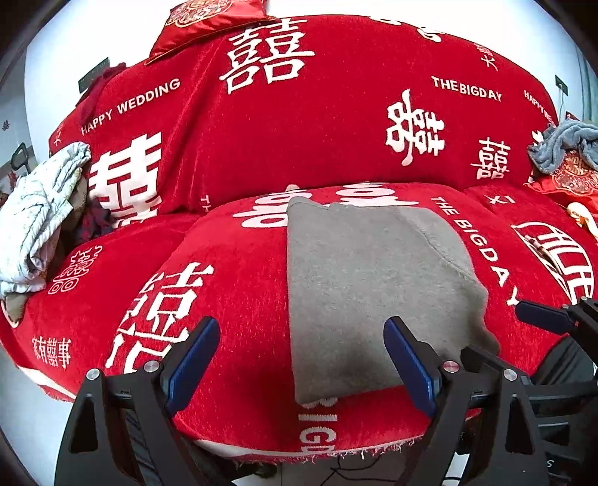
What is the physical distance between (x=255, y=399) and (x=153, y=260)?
368 mm

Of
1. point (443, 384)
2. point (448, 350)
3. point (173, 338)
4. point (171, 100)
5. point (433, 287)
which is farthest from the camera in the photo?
point (171, 100)

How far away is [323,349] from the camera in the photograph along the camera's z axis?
0.170m

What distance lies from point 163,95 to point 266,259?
2.023 feet

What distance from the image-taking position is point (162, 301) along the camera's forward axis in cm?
28.6

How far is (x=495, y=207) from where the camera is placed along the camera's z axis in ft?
1.469

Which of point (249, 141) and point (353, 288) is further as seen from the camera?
point (249, 141)

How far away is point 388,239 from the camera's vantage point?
0.250 m

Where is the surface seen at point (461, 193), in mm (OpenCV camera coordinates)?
(432, -167, 499)

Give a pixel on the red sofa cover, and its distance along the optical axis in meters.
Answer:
[232,262], 0.333 meters

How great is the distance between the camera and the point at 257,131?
1.613ft

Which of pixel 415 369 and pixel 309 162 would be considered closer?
pixel 415 369

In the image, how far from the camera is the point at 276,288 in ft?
0.909

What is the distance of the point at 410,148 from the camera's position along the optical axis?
496mm

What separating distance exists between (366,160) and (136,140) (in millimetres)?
667

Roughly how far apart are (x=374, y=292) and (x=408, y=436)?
175 mm

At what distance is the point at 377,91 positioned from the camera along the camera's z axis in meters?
0.450

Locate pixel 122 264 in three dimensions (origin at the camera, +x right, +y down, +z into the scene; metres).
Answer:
(-0.388, 0.019, 0.390)
